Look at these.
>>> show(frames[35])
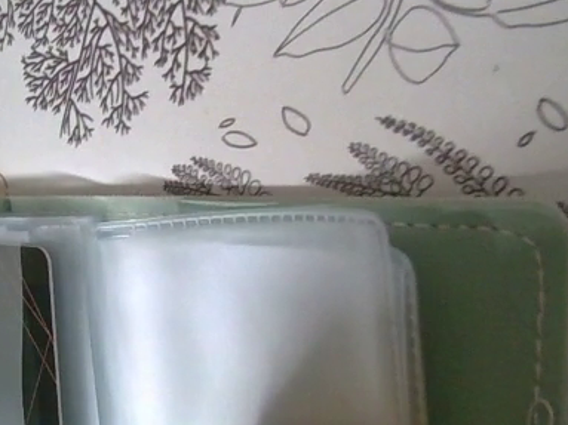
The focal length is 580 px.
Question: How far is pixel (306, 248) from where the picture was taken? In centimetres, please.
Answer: 8.6 centimetres

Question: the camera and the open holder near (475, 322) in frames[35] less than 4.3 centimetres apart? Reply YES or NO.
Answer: NO

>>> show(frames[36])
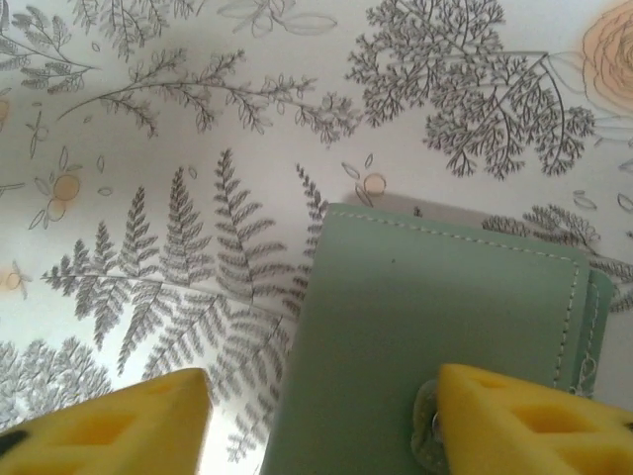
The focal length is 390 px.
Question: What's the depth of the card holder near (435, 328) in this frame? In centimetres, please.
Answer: 10.1 centimetres

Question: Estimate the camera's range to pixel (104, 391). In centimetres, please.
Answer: 13.8 centimetres

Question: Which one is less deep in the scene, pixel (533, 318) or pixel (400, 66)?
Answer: Pixel (533, 318)

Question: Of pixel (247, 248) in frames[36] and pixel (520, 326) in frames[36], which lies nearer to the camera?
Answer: Pixel (520, 326) in frames[36]

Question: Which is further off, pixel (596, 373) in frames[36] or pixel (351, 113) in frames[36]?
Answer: Pixel (351, 113) in frames[36]

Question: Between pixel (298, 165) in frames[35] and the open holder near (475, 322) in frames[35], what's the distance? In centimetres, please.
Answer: 3.4 centimetres

